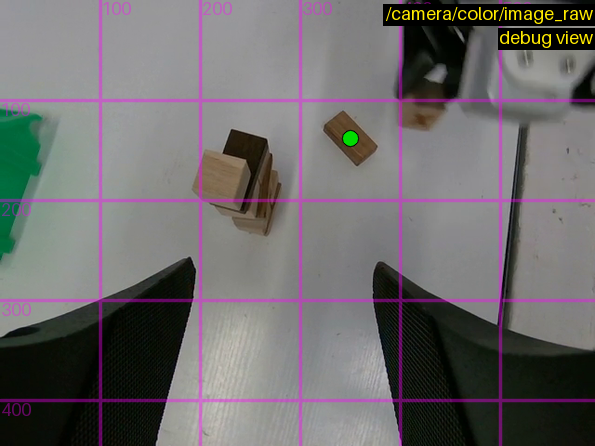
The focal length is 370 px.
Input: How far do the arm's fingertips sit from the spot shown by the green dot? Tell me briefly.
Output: Close to 29.4 cm.
